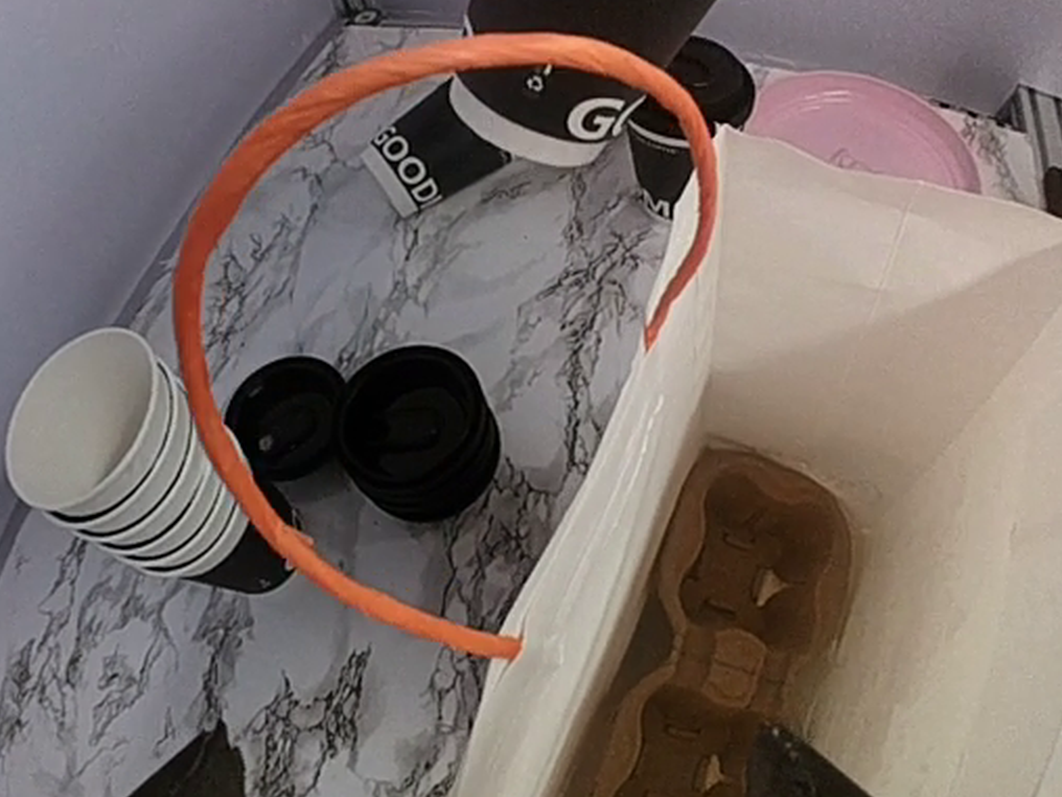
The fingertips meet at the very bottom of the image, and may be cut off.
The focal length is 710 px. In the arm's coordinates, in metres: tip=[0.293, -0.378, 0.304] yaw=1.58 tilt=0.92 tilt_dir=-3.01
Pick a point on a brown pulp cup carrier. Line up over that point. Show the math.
Brown pulp cup carrier: pixel (749, 580)
Spot straight below the gripper: (581, 749)
Error right in the image ≈ 0.096 m
Error up in the image ≈ 0.084 m
Image right, in the arm's axes = (cos(yaw), sin(yaw)) = (cos(1.58), sin(1.58)) = (-0.009, 1.000)
Image up, in the arm's axes = (-sin(yaw), cos(yaw)) = (-1.000, -0.009)
Move = error right * image right + error up * image up = 0.096 * (-0.009, 1.000) + 0.084 * (-1.000, -0.009) = (-0.085, 0.095) m
New position = tip + move = (0.293, -0.378) + (-0.085, 0.095) = (0.208, -0.283) m
Distance to move = sqrt((-0.085)^2 + 0.095^2) = 0.127 m
Lined up to begin with (within 0.02 m)? 0.127 >= 0.02, so no
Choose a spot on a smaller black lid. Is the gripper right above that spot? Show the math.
Smaller black lid: pixel (285, 406)
Spot straight below the gripper: (581, 749)
Error right in the image ≈ -0.193 m
Error up in the image ≈ 0.226 m
Image right, in the arm's axes = (cos(yaw), sin(yaw)) = (cos(1.58), sin(1.58)) = (-0.009, 1.000)
Image up, in the arm's axes = (-sin(yaw), cos(yaw)) = (-1.000, -0.009)
Move = error right * image right + error up * image up = -0.193 * (-0.009, 1.000) + 0.226 * (-1.000, -0.009) = (-0.224, -0.195) m
New position = tip + move = (0.293, -0.378) + (-0.224, -0.195) = (0.069, -0.573) m
Distance to move = sqrt((-0.224)^2 + (-0.195)^2) = 0.297 m
Lined up (within 0.02 m)? 0.297 >= 0.02, so no
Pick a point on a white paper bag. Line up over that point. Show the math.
White paper bag: pixel (906, 339)
Spot straight below the gripper: (581, 749)
Error right in the image ≈ 0.127 m
Error up in the image ≈ 0.118 m
Image right, in the arm's axes = (cos(yaw), sin(yaw)) = (cos(1.58), sin(1.58)) = (-0.009, 1.000)
Image up, in the arm's axes = (-sin(yaw), cos(yaw)) = (-1.000, -0.009)
Move = error right * image right + error up * image up = 0.127 * (-0.009, 1.000) + 0.118 * (-1.000, -0.009) = (-0.119, 0.126) m
New position = tip + move = (0.293, -0.378) + (-0.119, 0.126) = (0.174, -0.252) m
Distance to move = sqrt((-0.119)^2 + 0.126^2) = 0.173 m
Lined up to begin with (within 0.02 m)? 0.173 >= 0.02, so no
